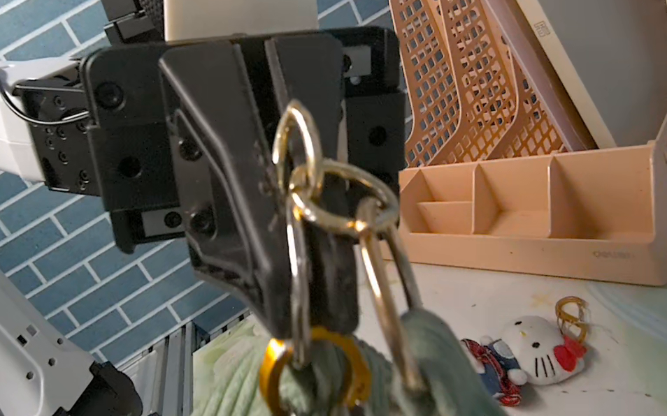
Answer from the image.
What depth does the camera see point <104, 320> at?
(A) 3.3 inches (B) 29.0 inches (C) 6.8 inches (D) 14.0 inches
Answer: B
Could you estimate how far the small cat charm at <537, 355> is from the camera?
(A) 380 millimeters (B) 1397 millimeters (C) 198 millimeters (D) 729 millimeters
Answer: A
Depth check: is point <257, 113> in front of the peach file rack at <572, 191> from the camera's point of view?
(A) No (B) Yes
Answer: B
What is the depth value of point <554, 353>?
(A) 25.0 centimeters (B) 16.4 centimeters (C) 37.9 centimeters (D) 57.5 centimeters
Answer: C
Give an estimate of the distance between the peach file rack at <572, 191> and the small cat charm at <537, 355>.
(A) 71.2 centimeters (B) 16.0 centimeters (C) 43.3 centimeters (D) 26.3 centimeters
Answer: B
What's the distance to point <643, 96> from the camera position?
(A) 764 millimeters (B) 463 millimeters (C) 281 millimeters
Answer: B
